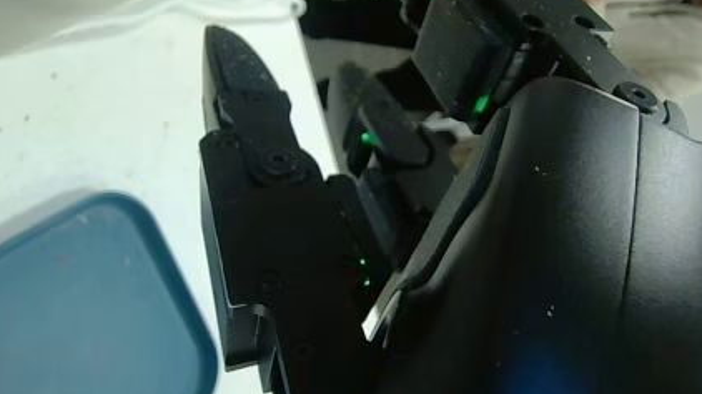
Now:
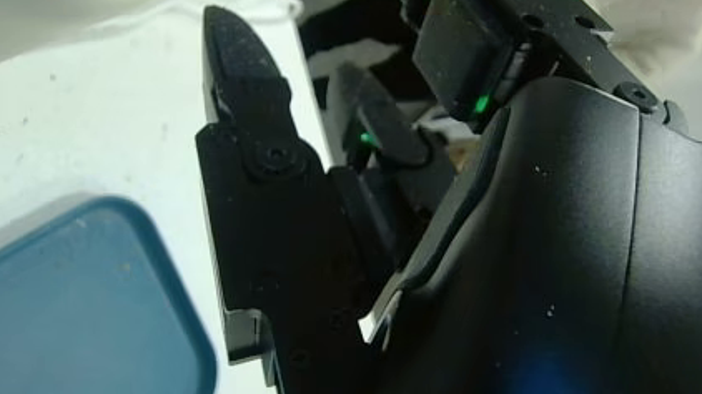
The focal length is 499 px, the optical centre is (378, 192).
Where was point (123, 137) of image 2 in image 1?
[124, 134]
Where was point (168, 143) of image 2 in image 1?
[170, 141]
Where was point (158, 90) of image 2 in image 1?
[160, 88]
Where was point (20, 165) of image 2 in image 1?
[22, 161]
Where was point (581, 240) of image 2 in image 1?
on the gripper
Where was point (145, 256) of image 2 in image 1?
[146, 252]
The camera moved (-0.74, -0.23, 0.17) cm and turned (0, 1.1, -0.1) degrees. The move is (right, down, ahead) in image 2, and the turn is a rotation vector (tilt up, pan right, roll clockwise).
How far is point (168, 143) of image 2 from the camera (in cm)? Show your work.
In image 1: (170, 141)
Lens distortion: small
Without the rotation = (170, 141) rotated by (0, -1.1, 0.1) degrees = (159, 140)
Shift in x = 159 − 168 = -9 px, too small to triangulate
Estimated depth ≈ 34.7 cm
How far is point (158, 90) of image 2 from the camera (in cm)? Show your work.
In image 1: (160, 88)
Lens distortion: small
Without the rotation = (160, 88) rotated by (0, -1.1, 0.1) degrees = (149, 87)
Shift in x = 149 − 158 = -9 px, too small to triangulate
Estimated depth ≈ 34.4 cm
